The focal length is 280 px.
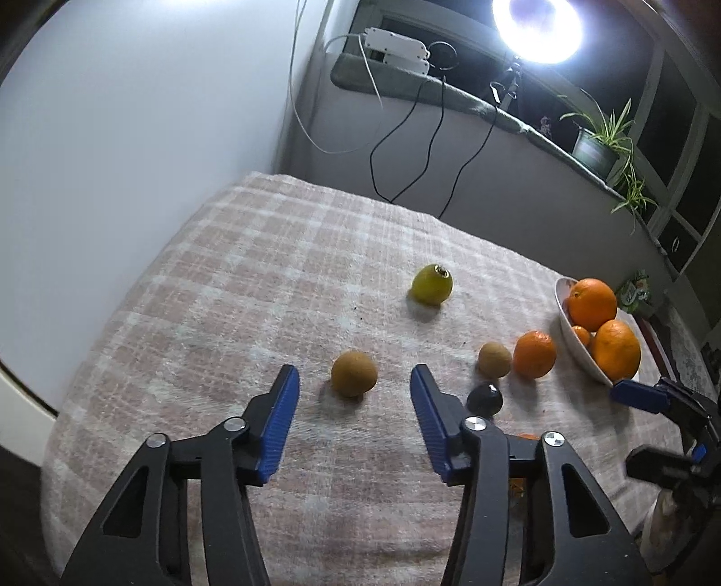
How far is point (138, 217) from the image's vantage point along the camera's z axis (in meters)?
0.162

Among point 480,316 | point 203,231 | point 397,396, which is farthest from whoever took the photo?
point 480,316

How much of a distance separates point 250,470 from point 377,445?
3.57 inches

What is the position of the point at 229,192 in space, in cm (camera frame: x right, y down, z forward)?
(-14.1, -12.0, 27.2)

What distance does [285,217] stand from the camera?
26.1cm

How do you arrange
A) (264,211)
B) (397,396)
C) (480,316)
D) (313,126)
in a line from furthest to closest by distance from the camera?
(313,126) > (264,211) > (480,316) > (397,396)

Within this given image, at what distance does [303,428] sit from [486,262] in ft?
0.929

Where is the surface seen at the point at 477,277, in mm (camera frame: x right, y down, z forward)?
(132, -24, 280)

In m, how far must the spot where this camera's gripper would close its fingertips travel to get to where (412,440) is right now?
0.058

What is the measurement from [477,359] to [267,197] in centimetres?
26.2

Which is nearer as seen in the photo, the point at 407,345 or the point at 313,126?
the point at 407,345

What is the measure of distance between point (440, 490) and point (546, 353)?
0.133 metres

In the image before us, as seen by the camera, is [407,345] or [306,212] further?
[306,212]

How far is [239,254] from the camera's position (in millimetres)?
209

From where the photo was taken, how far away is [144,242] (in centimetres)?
17.9

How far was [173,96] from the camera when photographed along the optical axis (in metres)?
0.140

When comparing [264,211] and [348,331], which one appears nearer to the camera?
[348,331]

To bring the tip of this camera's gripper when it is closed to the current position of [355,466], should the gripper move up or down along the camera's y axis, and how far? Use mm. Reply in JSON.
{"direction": "down", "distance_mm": 52}

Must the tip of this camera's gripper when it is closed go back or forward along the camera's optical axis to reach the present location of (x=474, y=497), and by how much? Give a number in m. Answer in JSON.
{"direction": "back", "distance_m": 0.083}

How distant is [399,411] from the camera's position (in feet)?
0.509

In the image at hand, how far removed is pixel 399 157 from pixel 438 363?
1.566ft

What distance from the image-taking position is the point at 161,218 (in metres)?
0.194

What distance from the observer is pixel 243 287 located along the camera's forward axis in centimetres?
18.8

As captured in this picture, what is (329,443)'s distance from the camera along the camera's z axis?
0.131 meters

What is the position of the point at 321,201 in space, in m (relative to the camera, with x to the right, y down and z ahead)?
(-0.039, -0.111, 0.299)

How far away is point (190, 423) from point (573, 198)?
2.766ft

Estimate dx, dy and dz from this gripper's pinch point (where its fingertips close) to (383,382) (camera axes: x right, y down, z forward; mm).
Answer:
(18, 17, 37)
